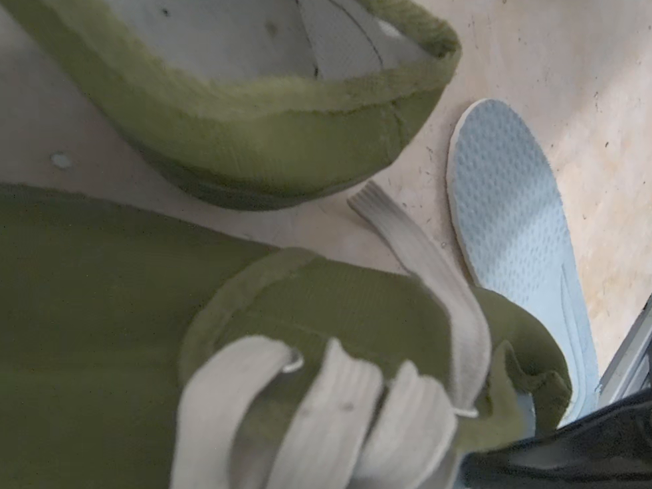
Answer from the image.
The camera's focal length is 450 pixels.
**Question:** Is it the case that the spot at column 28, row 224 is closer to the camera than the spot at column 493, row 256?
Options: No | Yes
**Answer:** Yes

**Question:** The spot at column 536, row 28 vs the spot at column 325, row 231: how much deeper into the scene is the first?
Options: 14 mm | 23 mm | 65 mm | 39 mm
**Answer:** 65 mm

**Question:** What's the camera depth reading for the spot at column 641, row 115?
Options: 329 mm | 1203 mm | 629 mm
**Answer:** 329 mm

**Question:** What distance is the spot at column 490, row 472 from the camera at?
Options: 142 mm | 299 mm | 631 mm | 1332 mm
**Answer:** 142 mm

